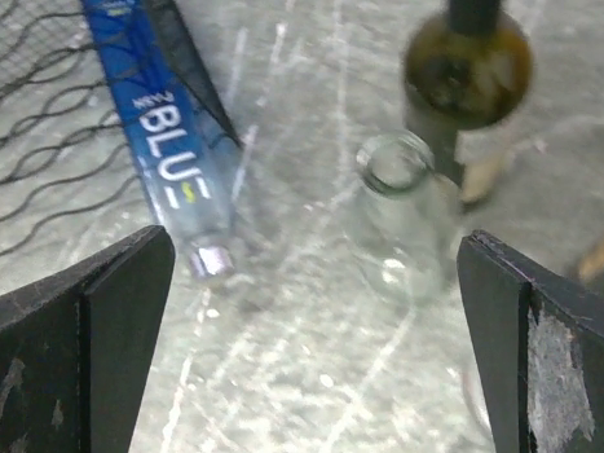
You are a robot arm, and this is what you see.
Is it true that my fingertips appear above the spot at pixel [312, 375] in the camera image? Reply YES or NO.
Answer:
YES.
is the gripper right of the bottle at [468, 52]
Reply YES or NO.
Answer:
NO
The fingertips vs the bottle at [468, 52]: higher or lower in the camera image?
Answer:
In the camera image, the fingertips appear lower than the bottle at [468, 52].
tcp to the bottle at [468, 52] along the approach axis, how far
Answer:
The bottle at [468, 52]: 14.9 centimetres.
